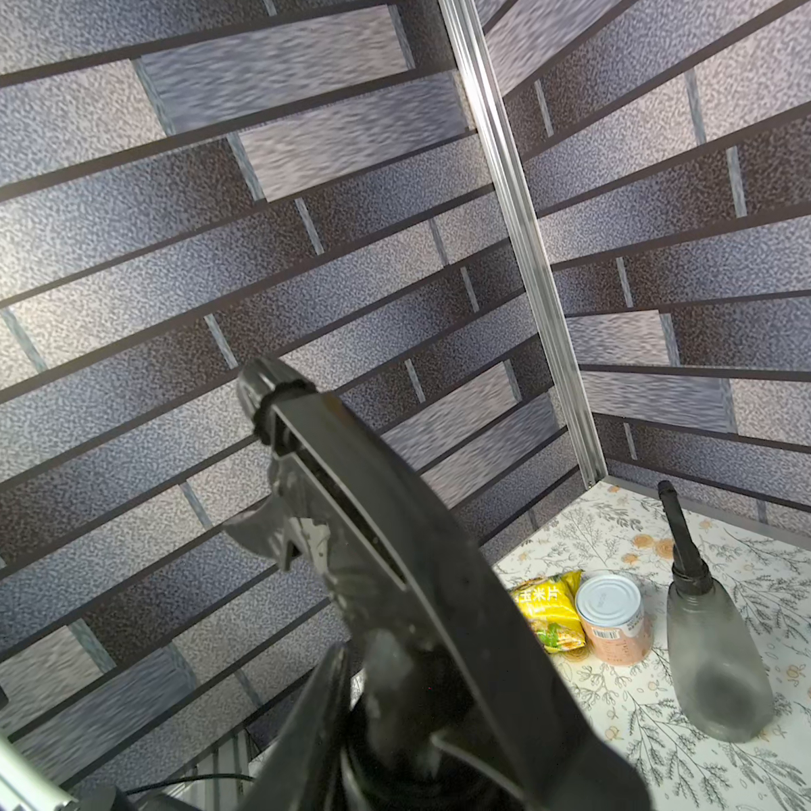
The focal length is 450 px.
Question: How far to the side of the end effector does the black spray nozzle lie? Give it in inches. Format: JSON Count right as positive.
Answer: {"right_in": 9.4}

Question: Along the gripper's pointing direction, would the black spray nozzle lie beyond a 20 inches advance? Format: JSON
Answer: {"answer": false}

